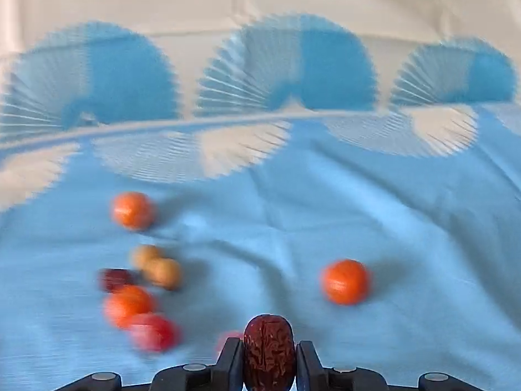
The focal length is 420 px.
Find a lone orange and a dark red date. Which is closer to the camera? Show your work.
Lone orange: pixel (345, 281), depth ≈ 31.8 cm
Dark red date: pixel (269, 358), depth ≈ 12.6 cm
Compare the depths: 12.6 < 31.8
Closer: dark red date
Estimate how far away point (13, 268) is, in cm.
36.5
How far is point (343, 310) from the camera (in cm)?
32.3
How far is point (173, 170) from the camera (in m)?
0.49
